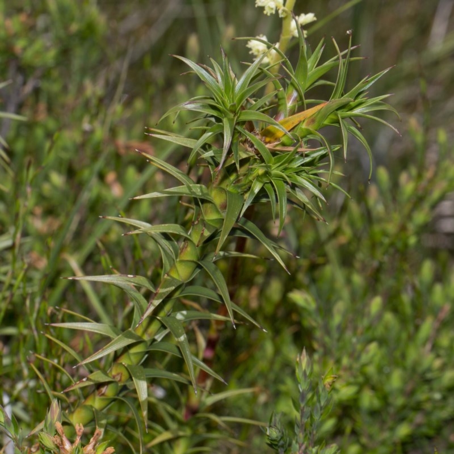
I'd like to know the width of the white flower @ (261, 49). Measure in cm. Reply in plain English. roughly 1.2cm
Next: the white flower @ (261, 49) or the narrow lance-shaped leaf @ (181, 343), which is closer to the camera? Reply in plain English. the narrow lance-shaped leaf
Need the narrow lance-shaped leaf @ (181, 343)'s length. Measure in cm. Reply in plain English. Probably 3.5cm.
